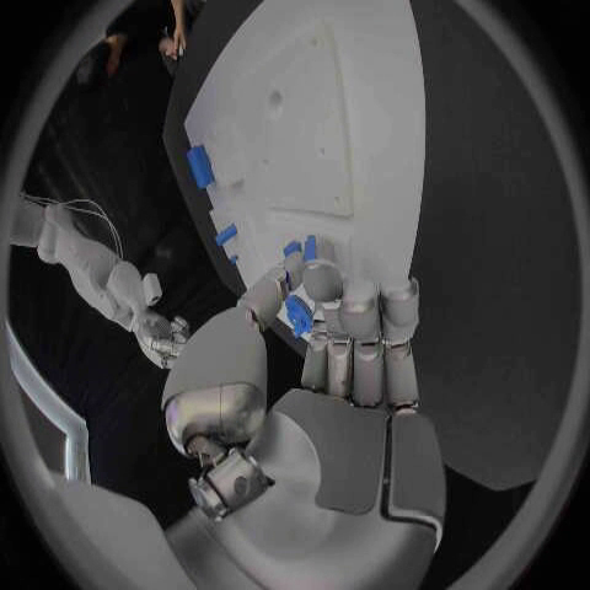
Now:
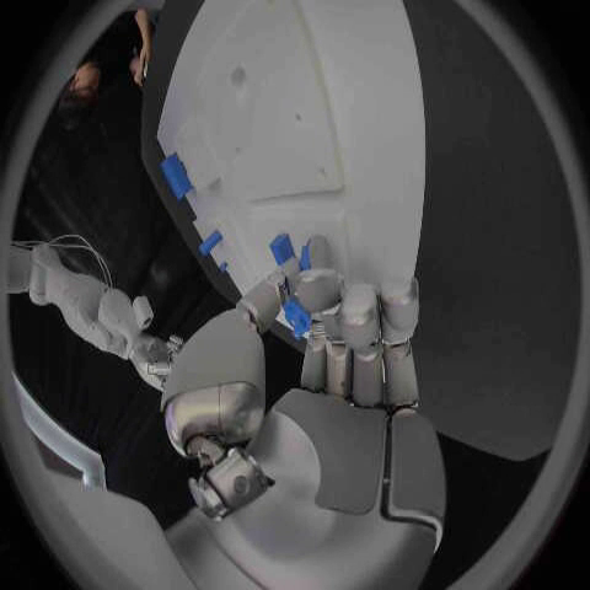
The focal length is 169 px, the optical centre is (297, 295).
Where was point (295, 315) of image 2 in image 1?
[297, 314]
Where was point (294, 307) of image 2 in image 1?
[296, 307]
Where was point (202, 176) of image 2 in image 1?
[226, 174]
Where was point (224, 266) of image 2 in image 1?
[234, 258]
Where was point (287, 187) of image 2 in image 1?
[304, 204]
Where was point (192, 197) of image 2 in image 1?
[212, 189]
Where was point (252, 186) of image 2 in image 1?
[273, 195]
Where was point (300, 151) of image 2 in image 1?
[319, 178]
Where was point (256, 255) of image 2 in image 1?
[267, 255]
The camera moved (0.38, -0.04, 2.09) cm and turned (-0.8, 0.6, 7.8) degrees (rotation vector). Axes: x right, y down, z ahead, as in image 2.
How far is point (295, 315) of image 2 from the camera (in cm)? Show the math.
Same point in image 1: (297, 314)
Lens distortion: small
With the camera's turn undone = (297, 314) rotated by (0.8, -0.6, -7.8) degrees = (298, 312)
Disparity in x = 298 - 295 = 3 px, too small to triangulate
Depth by eye ≈ 24.0 cm
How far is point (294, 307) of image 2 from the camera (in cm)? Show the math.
Same point in image 1: (296, 307)
Lens distortion: small
With the camera's turn undone = (296, 307) rotated by (0.8, -0.6, -7.8) degrees = (296, 305)
Disparity in x = 296 - 294 = 2 px, too small to triangulate
Depth by eye ≈ 23.1 cm
